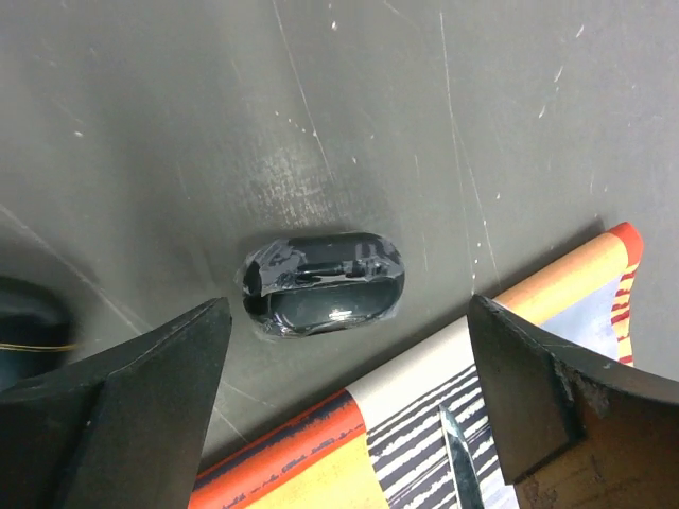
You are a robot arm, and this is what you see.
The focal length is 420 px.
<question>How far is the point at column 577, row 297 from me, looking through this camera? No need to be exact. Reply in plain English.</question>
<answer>I'd say 23 cm.</answer>
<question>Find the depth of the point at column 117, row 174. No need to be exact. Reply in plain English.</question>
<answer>The depth is 14 cm.</answer>
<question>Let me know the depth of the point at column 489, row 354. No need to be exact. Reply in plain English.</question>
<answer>The camera is 13 cm from the point at column 489, row 354.</answer>
